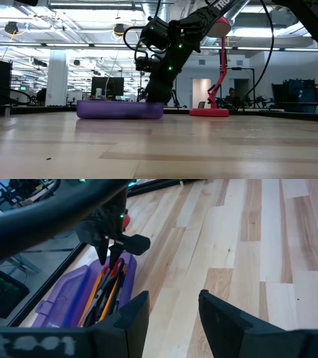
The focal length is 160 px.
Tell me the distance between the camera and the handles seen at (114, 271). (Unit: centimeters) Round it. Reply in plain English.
Depth: 40 cm.

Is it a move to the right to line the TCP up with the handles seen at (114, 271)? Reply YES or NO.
NO

